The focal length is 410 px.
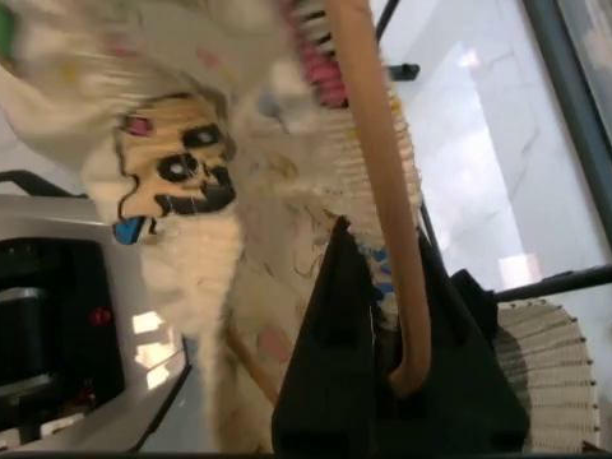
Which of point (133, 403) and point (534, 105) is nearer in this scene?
point (133, 403)

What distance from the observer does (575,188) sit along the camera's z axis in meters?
1.255

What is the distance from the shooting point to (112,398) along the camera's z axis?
0.706 metres

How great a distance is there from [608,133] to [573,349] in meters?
0.940

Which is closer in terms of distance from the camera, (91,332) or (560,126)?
(91,332)

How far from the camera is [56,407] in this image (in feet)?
2.465

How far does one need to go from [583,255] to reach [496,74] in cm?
64.4

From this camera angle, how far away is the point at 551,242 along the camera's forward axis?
46.86 inches

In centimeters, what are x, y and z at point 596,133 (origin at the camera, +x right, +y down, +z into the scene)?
(93.9, -31.2, 125.7)

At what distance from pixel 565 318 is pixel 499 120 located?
802 mm

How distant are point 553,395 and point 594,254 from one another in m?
0.718

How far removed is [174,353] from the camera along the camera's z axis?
0.734 meters

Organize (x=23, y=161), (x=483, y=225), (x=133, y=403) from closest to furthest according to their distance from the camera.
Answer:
(x=133, y=403)
(x=23, y=161)
(x=483, y=225)

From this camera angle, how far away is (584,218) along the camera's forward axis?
1.230 metres

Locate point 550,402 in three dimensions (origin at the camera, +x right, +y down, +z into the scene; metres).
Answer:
(0.434, 0.308, 0.698)

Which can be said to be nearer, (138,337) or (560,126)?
(138,337)

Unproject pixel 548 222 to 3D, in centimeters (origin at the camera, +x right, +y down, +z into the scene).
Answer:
(74.5, -2.2, 120.7)

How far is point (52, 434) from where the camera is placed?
72.6 cm

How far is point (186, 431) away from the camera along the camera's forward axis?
90.8cm

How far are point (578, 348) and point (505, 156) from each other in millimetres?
745

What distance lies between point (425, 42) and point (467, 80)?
0.183m

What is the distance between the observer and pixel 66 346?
0.748 m

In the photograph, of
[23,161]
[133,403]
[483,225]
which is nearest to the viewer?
[133,403]
